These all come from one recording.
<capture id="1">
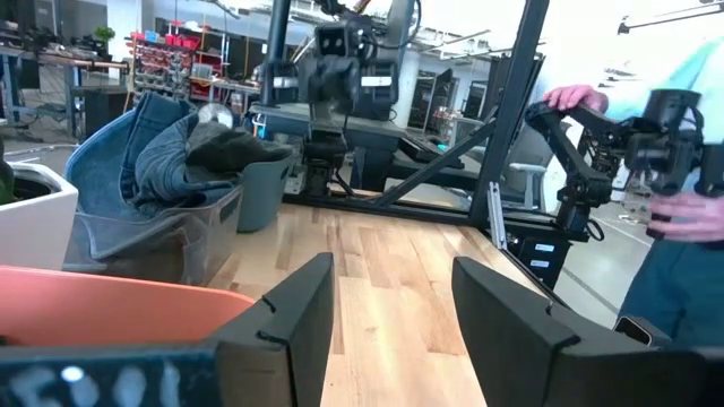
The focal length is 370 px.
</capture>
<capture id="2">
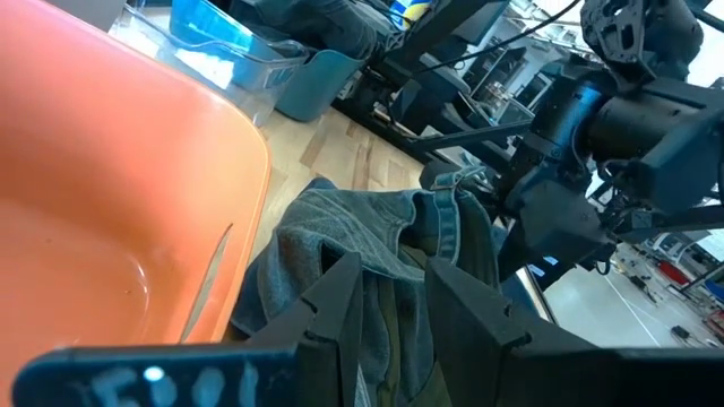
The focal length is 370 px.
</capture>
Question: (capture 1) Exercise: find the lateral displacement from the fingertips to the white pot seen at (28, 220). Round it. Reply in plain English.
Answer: The left/right displacement of the white pot seen at (28, 220) relative to the tool tip is 11 inches left.

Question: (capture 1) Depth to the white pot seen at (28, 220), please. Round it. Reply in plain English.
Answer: The z-distance from the camera to the white pot seen at (28, 220) is 11 inches.

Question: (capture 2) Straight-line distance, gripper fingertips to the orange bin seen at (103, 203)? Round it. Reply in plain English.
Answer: Distance from the fingertips to the orange bin seen at (103, 203): 8 inches.

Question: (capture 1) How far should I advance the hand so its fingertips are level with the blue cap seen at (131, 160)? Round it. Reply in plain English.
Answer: Along the gripper's pointing direction, the blue cap seen at (131, 160) lies ahead of the fingertips by 11 inches.

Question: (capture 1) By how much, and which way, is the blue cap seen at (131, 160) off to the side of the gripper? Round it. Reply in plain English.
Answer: The horizontal offset in the image from the tool tip to the blue cap seen at (131, 160) is 10 inches left.

